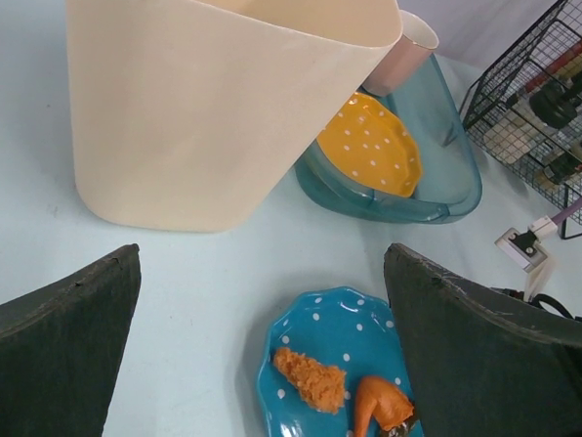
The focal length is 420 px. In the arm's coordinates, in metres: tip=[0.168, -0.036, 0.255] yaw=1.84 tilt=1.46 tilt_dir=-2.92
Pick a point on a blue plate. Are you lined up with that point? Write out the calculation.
Blue plate: pixel (336, 327)
Spot straight below the gripper: (156, 383)
Gap right in the image ≈ 0.172 m
Gap up in the image ≈ 0.063 m
Image right, in the arm's axes = (cos(yaw), sin(yaw)) = (cos(1.84), sin(1.84)) = (-0.266, 0.964)
Image up, in the arm's axes = (-sin(yaw), cos(yaw)) = (-0.964, -0.266)
Move = gap right · image right + gap up · image up = 0.172 · (-0.266, 0.964) + 0.063 · (-0.964, -0.266) = (-0.106, 0.149) m
Goal = tip + move = (0.168, -0.036) + (-0.106, 0.149) = (0.062, 0.113) m
Length of the move = √((-0.106)² + 0.149²) = 0.183 m
Lined up (within 0.02 m)? 0.183 ≥ 0.02, so no
